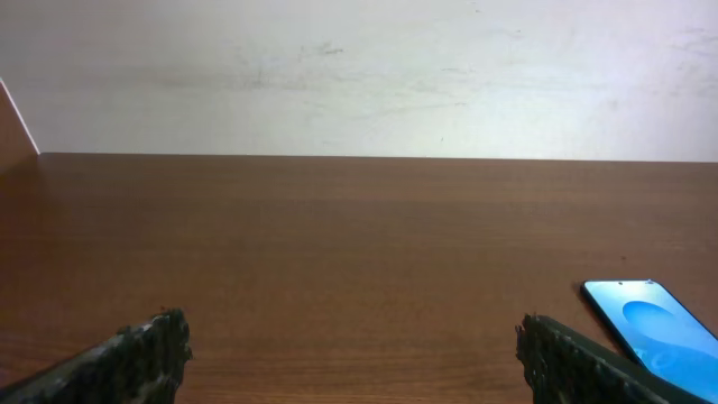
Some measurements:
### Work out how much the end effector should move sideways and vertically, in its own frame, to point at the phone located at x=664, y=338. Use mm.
248 millimeters to the right, 156 millimeters down

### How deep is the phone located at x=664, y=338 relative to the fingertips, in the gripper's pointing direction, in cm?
14.5 centimeters

